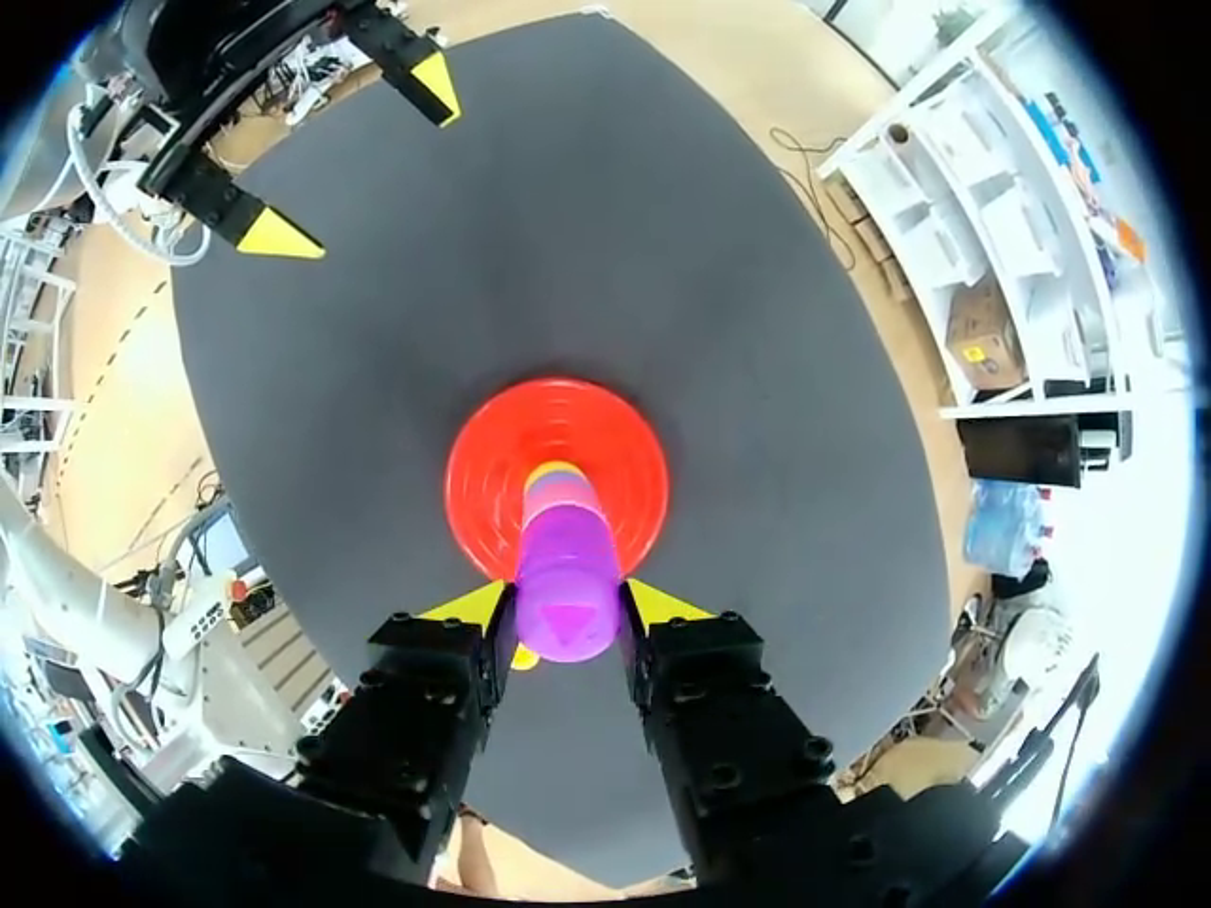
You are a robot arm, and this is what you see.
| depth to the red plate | 11.3 in |
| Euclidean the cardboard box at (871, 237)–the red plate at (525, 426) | 61.9 in |
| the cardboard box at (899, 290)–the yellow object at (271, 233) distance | 67.5 in |
